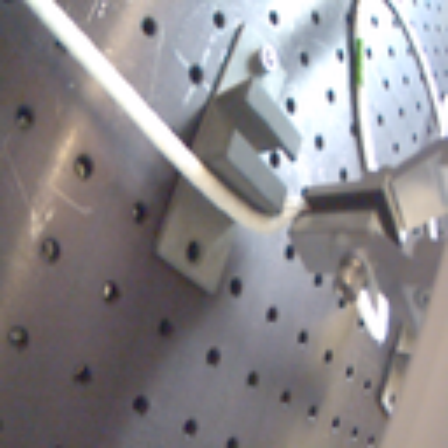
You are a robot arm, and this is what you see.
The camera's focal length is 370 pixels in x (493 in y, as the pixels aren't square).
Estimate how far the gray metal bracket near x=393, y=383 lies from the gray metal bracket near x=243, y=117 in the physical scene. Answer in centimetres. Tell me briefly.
Approximately 18.8 centimetres.

